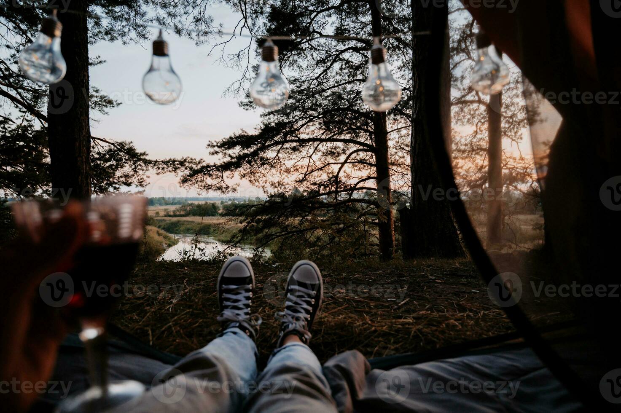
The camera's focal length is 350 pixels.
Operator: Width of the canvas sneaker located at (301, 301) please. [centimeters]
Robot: 10.9 centimeters, roughly.
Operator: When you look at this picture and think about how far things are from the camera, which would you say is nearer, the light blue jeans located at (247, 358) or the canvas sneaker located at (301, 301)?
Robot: Looks like the light blue jeans.
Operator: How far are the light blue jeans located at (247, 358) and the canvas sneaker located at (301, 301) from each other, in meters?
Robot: Straight line: 0.282 meters.
